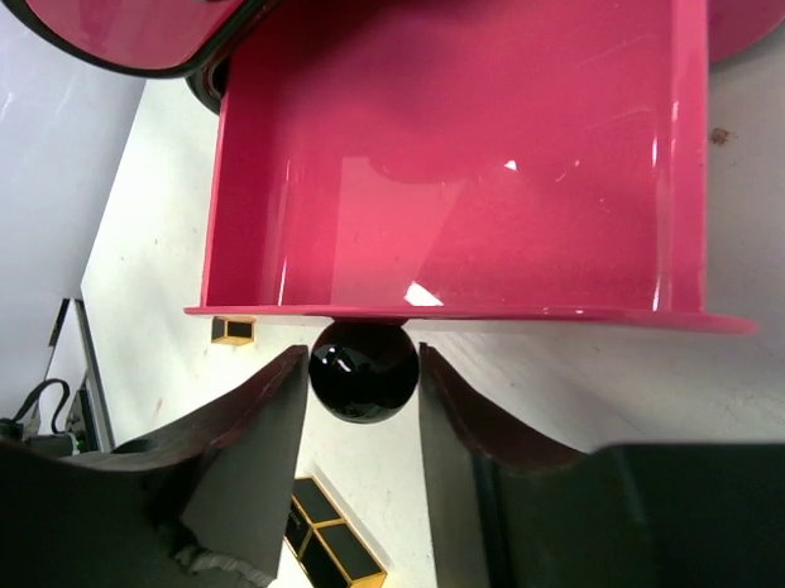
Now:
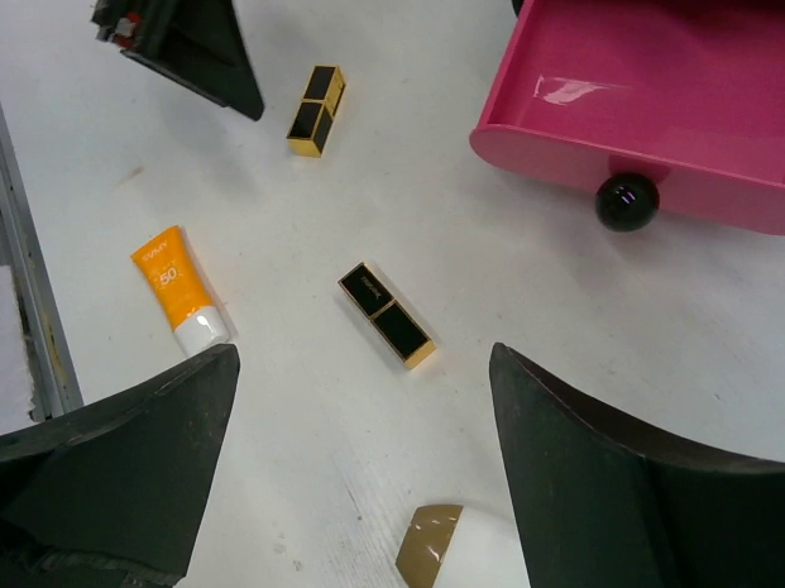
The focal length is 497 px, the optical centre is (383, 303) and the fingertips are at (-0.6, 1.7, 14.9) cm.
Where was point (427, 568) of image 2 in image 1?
out of view
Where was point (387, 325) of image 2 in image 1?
[313, 567]
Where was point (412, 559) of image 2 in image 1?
out of view
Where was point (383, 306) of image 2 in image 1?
[304, 539]
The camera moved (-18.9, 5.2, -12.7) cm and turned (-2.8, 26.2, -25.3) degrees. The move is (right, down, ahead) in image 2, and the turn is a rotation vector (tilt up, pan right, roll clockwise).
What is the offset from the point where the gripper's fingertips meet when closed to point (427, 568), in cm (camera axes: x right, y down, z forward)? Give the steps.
Match in image 1: out of view, so can't triangulate
Estimated depth ≈ 26.6 cm
Right of the camera = (x - centre x) * depth / focal length = (427 - 383) * 26.6 / 497 = 2.4 cm
Down from the camera = (y - centre y) * depth / focal length = (568 - 303) * 26.6 / 497 = 14.2 cm
Offset = (right, down, depth) - fingertips = (2.4, 14.2, 26.6) - (-0.6, 1.7, 14.9) = (3.0, 12.5, 11.7) cm
If I closed now, would that point be between the fingertips? no
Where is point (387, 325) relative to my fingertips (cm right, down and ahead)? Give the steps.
Match in image 1: (313, 567)
Lens distortion: small
Without the rotation = (313, 567) rotated by (2.8, -26.2, 25.3) degrees = (-81, 476)
Disparity in x = -81 - 387 = -468 px
Pixels from centre = -81 - 383 = -464 px
Depth = (focal length * move right - pixels from centre * move ahead) / disparity = (497 * (-18.9) - (-464) * (-12.7)) / (-468) = (-9393.3 - 5892.8) / (-468) = -15286.1 / (-468) = 32.7 cm
Right of the camera = (x - centre x) * depth / focal length = (387 - 383) * 32.7 / 497 = 0.3 cm
Down from the camera = (y - centre y) * depth / focal length = (325 - 303) * 32.7 / 497 = 1.4 cm
Offset = (right, down, depth) - fingertips = (0.3, 1.4, 32.7) - (-0.6, 1.7, 14.9) = (0.9, -0.3, 17.8) cm
If I closed now, would that point be between the fingertips? no
